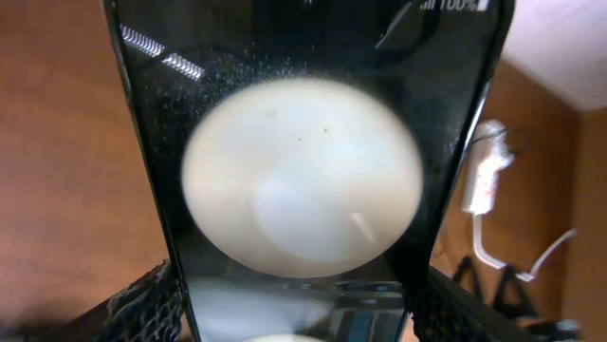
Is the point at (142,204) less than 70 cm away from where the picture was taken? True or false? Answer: true
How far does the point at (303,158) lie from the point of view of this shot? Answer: 7.4 cm
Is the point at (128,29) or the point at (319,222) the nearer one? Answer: the point at (128,29)
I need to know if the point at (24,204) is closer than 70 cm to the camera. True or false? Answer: true
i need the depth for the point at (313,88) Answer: 6.7 cm
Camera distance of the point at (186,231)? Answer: 8.5 cm
